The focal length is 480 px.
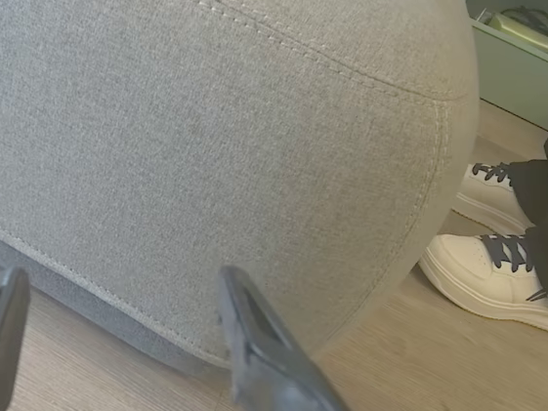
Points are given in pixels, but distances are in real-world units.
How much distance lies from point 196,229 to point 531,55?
1.455 metres

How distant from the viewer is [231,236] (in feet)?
0.923

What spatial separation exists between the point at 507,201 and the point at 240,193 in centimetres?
77.9

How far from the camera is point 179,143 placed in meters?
0.260

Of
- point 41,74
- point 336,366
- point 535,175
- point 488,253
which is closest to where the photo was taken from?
point 41,74

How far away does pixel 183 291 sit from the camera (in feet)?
1.027

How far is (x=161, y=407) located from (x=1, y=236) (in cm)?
21.5

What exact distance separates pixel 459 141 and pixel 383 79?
6.3 cm

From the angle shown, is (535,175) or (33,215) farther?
(535,175)

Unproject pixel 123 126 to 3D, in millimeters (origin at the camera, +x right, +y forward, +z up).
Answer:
(-84, 261, 46)

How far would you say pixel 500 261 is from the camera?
761 mm

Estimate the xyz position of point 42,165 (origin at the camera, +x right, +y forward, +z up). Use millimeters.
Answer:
(-147, 284, 27)

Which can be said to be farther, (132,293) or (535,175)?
(535,175)

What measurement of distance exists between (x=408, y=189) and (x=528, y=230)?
0.569 meters

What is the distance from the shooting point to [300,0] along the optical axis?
260 millimetres

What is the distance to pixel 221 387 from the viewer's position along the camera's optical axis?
467mm

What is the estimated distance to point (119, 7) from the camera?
241 millimetres

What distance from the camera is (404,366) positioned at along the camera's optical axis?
24.65 inches

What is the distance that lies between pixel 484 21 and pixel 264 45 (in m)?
1.438

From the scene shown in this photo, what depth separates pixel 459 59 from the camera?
12.31 inches

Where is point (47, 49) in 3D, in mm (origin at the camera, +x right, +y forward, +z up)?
(-125, 249, 90)

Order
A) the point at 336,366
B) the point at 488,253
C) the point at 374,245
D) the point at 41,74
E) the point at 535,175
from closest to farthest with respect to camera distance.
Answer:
1. the point at 41,74
2. the point at 374,245
3. the point at 336,366
4. the point at 488,253
5. the point at 535,175

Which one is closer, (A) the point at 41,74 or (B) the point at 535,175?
(A) the point at 41,74
